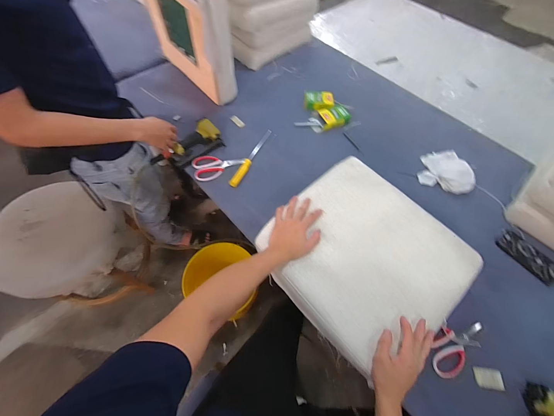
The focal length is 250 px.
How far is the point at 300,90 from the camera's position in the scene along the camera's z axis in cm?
116.5

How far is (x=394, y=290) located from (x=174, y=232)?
4.173ft

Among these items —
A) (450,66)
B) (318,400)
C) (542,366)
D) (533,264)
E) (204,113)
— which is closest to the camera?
(542,366)

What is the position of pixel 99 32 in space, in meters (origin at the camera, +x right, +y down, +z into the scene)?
(-1.013, -0.997, 1.408)

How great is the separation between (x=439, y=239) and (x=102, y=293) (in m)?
1.75

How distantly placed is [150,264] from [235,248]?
0.61 meters

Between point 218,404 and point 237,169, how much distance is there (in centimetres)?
67.5

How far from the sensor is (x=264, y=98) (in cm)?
110.0

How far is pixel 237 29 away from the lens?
1.00 metres

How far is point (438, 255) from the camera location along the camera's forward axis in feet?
2.14

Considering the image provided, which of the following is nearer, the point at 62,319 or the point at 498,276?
the point at 498,276

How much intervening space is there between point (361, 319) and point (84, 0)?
223.4 cm

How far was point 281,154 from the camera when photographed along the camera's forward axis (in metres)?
0.90

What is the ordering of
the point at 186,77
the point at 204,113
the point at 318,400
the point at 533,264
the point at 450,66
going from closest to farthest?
the point at 533,264
the point at 204,113
the point at 186,77
the point at 318,400
the point at 450,66

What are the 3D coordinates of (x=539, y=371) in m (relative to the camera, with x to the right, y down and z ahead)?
(0.703, 0.437, 0.662)

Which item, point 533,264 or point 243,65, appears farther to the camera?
point 243,65

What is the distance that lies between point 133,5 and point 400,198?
208.7 cm

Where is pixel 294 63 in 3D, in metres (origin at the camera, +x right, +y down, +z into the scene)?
(0.093, -0.749, 1.280)

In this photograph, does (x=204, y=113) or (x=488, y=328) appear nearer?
(x=488, y=328)

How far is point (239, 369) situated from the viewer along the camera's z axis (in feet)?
2.26

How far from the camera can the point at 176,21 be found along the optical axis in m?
0.94

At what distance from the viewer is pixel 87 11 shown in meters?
1.47

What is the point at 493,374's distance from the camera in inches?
23.75
